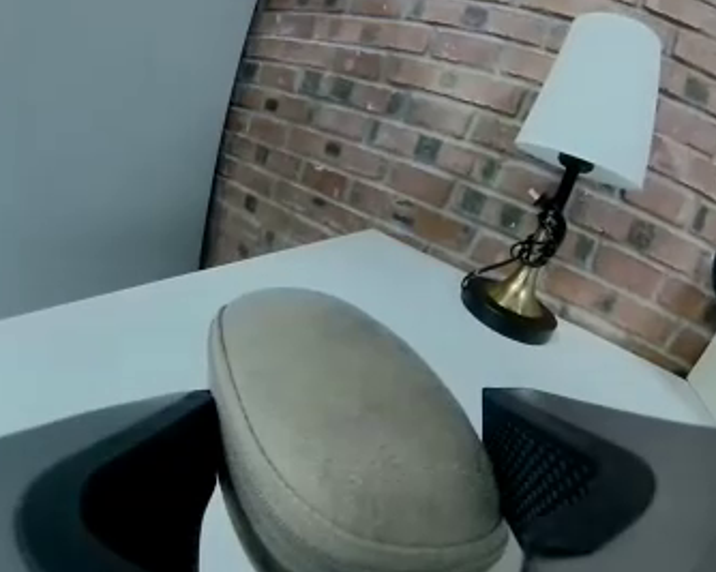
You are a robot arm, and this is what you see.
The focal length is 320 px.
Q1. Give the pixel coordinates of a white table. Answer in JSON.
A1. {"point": [103, 341]}

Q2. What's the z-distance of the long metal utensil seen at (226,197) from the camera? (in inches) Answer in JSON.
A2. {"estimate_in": null}

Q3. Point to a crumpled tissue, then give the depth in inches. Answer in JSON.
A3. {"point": null, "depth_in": null}

